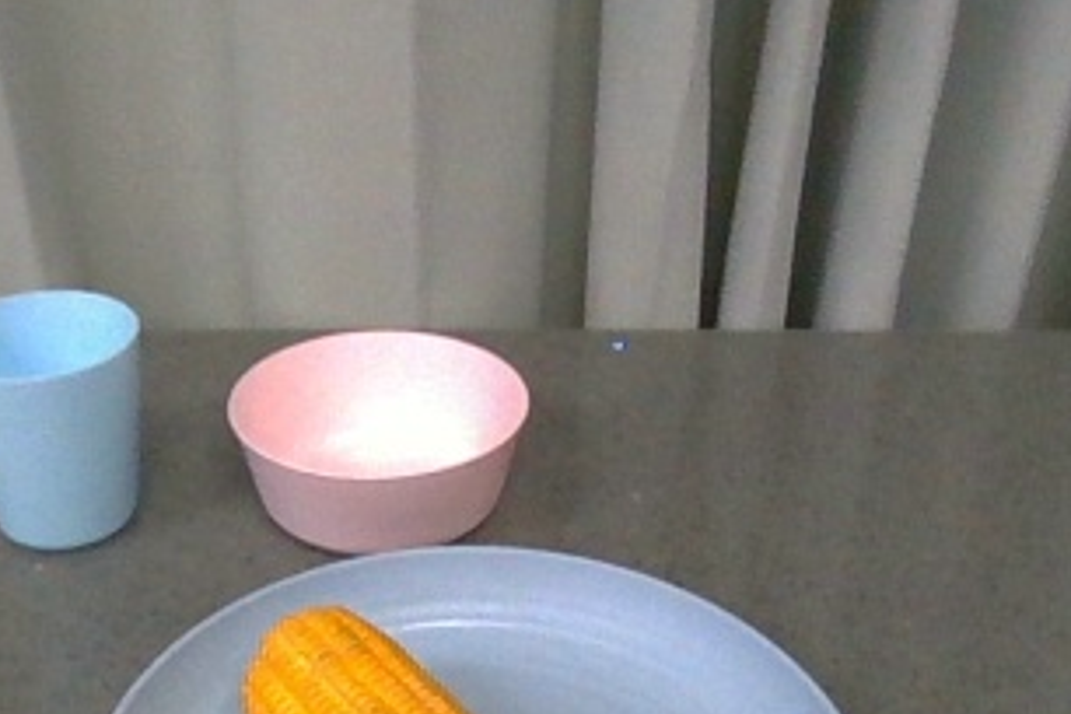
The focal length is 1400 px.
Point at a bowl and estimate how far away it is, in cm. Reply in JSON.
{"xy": [379, 432], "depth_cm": 60.1}
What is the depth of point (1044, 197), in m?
0.683
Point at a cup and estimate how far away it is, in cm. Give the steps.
Pixel: (50, 495)
Edges: (36, 292), (36, 547)
Size in the image = 547 - 292 = 255 px
Real size ≈ 10.2 cm
Depth = focal length · real size / size in the image = 1400 · 10.2 / 255 = 56.0 cm
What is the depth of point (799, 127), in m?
0.652
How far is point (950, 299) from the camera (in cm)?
72.4
